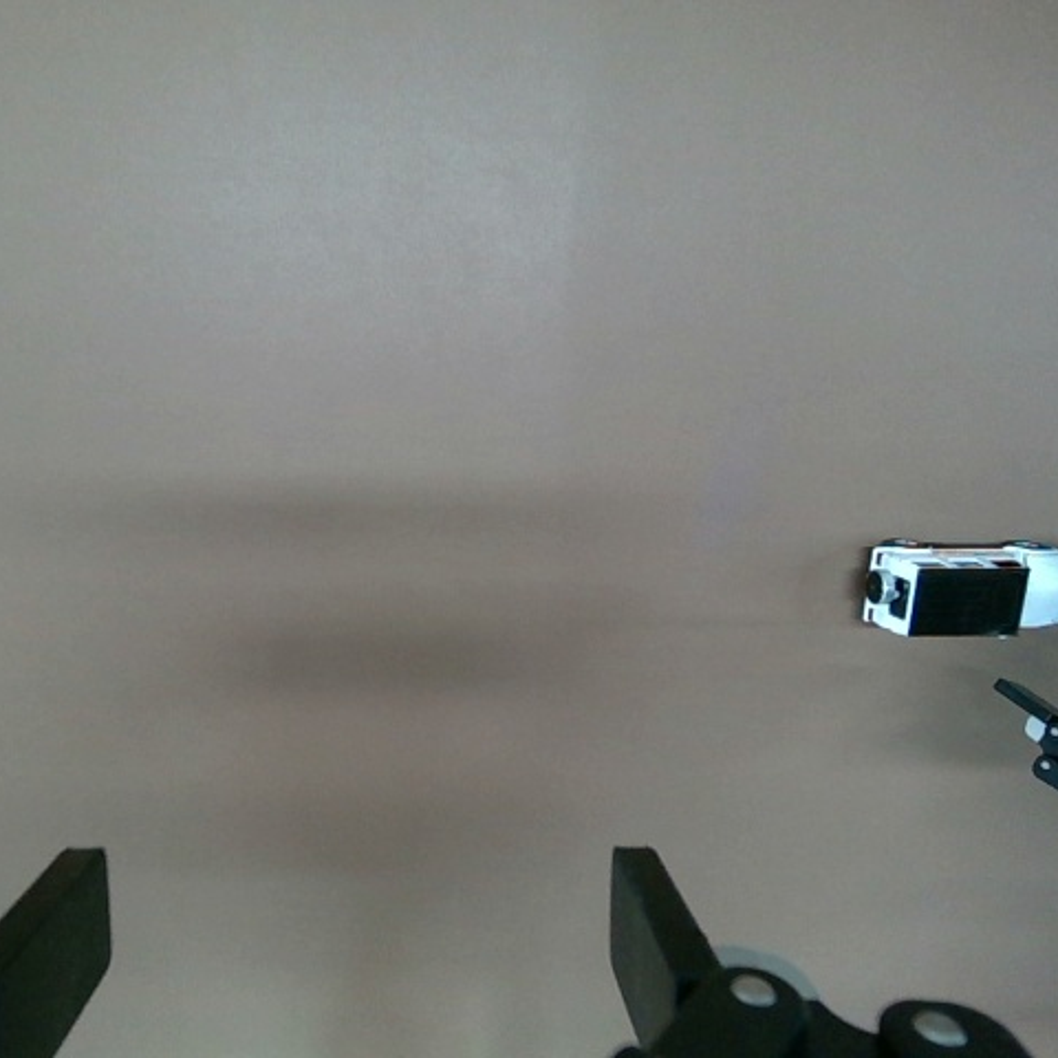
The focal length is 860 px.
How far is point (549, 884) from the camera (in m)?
0.588
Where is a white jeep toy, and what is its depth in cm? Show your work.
Pixel: (926, 589)
Endpoints: (968, 545), (968, 633)
Apparent span = 633 - 545 = 88 px
Physical span ≈ 5.4 cm
Depth = focal length × physical span / apparent span = 860 × 5.4 / 88 = 52.8 cm
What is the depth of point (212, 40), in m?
0.455
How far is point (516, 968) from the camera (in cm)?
60.3
